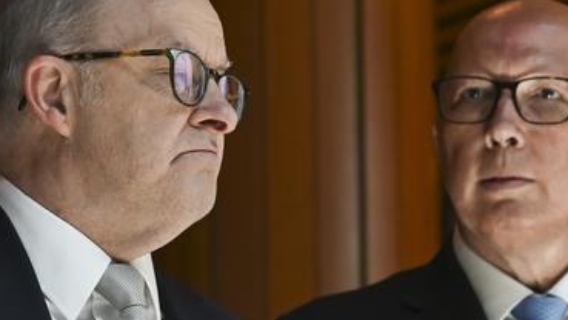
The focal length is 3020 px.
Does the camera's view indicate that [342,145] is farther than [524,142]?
Yes

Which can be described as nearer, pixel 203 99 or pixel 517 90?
pixel 203 99

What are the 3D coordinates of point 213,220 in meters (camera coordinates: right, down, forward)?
(-0.16, 0.14, 6.75)

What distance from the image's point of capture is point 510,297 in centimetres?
446

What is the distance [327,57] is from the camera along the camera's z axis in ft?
22.0

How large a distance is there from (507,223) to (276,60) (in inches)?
88.9

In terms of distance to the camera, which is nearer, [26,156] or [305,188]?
[26,156]

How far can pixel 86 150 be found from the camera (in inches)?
144

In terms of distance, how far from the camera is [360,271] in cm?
670

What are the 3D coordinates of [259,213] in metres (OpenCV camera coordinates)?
(-0.05, 0.12, 6.65)

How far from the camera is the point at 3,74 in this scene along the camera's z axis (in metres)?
3.73

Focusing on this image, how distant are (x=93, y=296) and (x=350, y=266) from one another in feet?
10.2

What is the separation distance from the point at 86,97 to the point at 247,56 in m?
2.97

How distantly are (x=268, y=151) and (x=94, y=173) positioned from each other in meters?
3.00

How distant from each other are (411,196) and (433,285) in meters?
2.41

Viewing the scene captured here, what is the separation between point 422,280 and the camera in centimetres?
460

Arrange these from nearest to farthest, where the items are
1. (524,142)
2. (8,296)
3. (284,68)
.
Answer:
1. (8,296)
2. (524,142)
3. (284,68)

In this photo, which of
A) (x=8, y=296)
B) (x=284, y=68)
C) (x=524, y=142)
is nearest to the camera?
(x=8, y=296)

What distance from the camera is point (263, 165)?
665 centimetres

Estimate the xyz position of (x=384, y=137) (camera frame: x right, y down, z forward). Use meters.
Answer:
(0.22, -0.05, 6.78)

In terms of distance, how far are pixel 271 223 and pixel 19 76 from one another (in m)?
2.95

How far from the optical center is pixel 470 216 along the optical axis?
4478 mm

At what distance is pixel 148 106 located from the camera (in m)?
3.65
